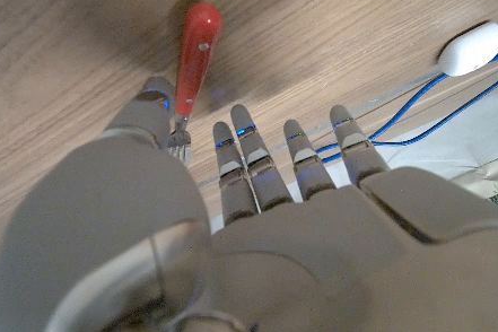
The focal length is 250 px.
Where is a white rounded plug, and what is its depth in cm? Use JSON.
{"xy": [471, 50], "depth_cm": 24.1}
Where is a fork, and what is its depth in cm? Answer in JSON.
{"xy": [203, 22], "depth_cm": 12.1}
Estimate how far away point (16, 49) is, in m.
0.120
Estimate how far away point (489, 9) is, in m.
0.224
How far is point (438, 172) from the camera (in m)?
0.522
